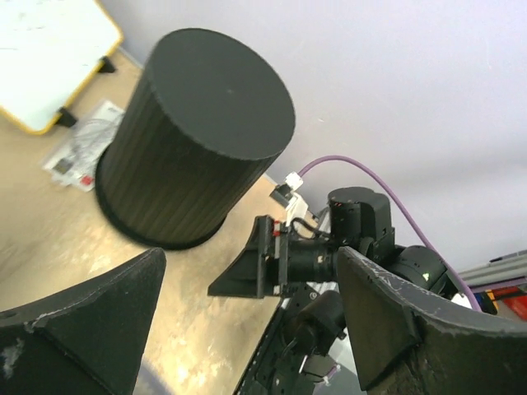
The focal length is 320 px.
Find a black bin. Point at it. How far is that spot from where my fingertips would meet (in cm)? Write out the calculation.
Where the fingertips would meet: pixel (249, 254), depth: about 14.8 cm
Black bin: pixel (207, 123), depth: about 33.6 cm
Ahead = object depth - fingertip depth = 33.6 - 14.8 = 18.8 cm
Right of the fingertips: about -5.5 cm
Down from the fingertips: about -10.6 cm
Distance = sqrt(ahead^2 + right^2 + down^2) = sqrt(18.8^2 + (-5.5)^2 + (-10.6)^2) = 22.3 cm
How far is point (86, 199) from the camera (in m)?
0.50
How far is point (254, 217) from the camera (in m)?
0.65
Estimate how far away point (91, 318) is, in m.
0.09
